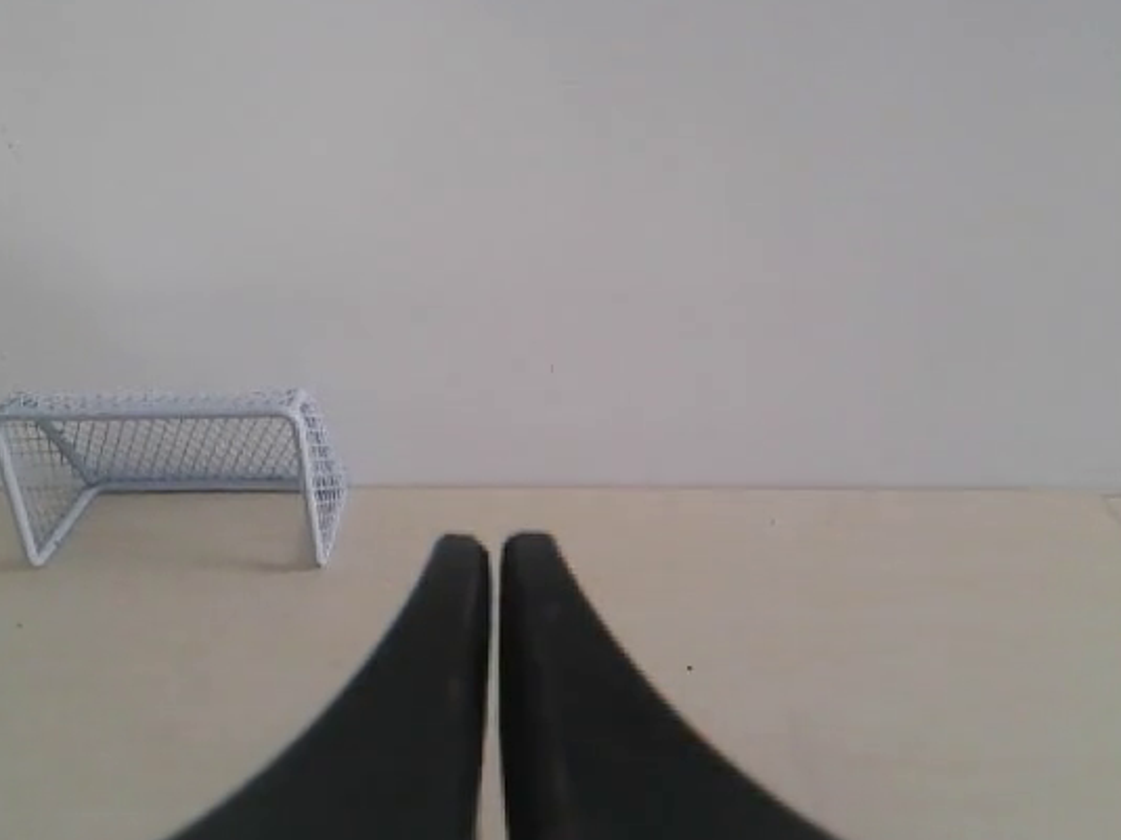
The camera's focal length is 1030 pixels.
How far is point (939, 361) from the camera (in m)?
0.672
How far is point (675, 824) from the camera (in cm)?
6.4
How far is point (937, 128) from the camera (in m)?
0.597
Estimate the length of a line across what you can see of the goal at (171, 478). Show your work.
Actual size ≈ 21.8 cm
Edges: (1, 478), (344, 478)
Apparent size = 344 - 1 = 343 px
